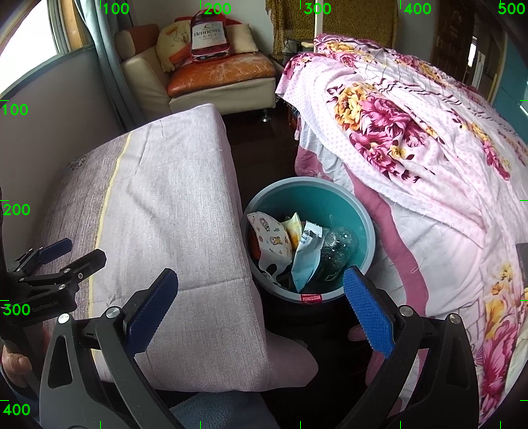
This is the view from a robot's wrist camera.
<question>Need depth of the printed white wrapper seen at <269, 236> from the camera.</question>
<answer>33.8cm</answer>
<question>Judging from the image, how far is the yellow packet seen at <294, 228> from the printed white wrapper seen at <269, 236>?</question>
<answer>6.5cm</answer>
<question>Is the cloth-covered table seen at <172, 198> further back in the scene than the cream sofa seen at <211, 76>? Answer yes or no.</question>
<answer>no</answer>
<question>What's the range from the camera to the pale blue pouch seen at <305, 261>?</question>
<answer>33.9cm</answer>
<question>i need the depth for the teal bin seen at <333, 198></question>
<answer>39.2cm</answer>
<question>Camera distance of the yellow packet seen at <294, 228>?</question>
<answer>38.0cm</answer>
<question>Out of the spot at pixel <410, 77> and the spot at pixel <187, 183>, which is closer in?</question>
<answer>the spot at pixel <187, 183></answer>
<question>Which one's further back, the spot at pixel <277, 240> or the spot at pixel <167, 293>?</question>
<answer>the spot at pixel <277, 240></answer>
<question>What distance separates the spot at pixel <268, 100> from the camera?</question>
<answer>111.3cm</answer>
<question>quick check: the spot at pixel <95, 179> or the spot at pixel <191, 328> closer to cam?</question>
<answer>the spot at pixel <191, 328></answer>
